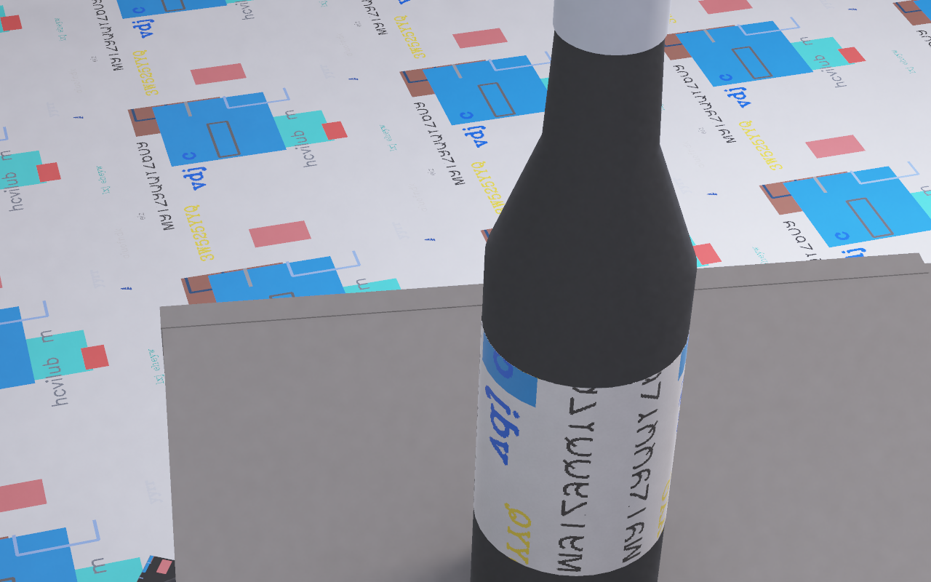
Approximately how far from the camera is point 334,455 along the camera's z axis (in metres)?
0.710

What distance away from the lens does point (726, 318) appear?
0.775m

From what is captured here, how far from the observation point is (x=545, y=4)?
2061 mm

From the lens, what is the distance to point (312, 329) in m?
0.762

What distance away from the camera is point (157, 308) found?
1666 mm

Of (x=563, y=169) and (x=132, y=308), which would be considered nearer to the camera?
(x=563, y=169)

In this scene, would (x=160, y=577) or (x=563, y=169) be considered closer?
(x=563, y=169)

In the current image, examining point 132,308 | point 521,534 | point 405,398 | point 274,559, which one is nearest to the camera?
point 521,534

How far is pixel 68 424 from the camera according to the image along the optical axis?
155.5 cm

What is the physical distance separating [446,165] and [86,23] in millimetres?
423

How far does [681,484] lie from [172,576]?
0.745 meters

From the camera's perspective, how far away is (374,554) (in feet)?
2.208

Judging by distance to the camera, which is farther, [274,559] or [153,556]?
[153,556]

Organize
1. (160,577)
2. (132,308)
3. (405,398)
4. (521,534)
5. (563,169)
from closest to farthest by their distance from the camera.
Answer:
(563,169), (521,534), (405,398), (160,577), (132,308)

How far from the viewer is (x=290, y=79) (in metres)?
1.939

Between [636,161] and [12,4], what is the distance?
62.71 inches

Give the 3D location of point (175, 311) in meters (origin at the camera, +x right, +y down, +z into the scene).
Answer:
(-0.109, 0.008, 0.768)

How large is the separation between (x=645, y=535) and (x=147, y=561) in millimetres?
834

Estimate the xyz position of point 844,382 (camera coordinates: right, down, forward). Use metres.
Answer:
(0.139, 0.033, 0.748)

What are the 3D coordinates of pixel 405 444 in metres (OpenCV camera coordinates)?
(-0.021, 0.054, 0.715)

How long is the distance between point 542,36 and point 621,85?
1503mm

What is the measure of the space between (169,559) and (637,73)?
93.9 cm

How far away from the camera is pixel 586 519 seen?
599mm
